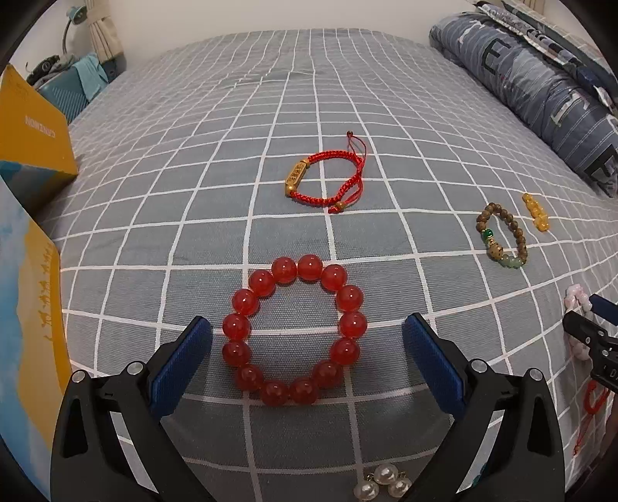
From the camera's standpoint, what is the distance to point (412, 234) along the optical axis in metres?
0.14

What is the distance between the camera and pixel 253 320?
116 millimetres

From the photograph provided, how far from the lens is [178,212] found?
15.7cm

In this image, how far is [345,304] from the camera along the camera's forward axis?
0.379 ft

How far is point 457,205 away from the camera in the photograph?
0.16m

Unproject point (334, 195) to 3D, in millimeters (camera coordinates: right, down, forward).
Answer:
(19, -41, 163)

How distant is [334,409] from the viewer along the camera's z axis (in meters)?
0.09

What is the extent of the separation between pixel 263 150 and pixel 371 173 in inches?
3.92

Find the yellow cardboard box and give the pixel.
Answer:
(37, 128)

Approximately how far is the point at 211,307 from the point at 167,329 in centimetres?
2.9

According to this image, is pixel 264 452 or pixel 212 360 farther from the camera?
pixel 212 360

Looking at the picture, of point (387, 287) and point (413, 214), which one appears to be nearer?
point (387, 287)

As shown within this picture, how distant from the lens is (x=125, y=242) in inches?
5.54

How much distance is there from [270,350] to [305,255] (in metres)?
0.05

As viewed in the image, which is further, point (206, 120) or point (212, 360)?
point (206, 120)

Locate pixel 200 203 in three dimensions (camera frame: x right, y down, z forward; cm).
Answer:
(-8.0, -3.8, 16.2)

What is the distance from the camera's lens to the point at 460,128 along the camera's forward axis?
0.884ft

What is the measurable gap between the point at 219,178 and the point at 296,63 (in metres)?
0.49
